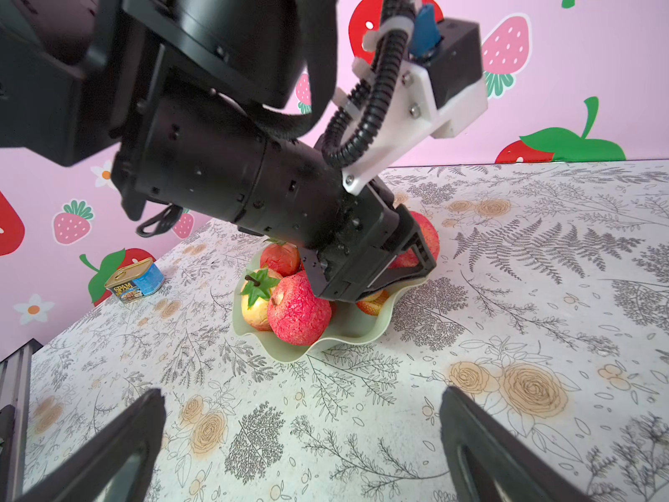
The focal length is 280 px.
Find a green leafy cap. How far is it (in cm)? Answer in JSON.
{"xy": [259, 277], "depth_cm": 28.7}
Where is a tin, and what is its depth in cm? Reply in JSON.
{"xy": [136, 279], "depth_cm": 55.3}
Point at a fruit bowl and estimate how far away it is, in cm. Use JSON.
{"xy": [353, 328], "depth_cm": 30.5}
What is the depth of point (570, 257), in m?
0.282
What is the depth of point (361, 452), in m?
0.222
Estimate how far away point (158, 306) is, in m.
0.524
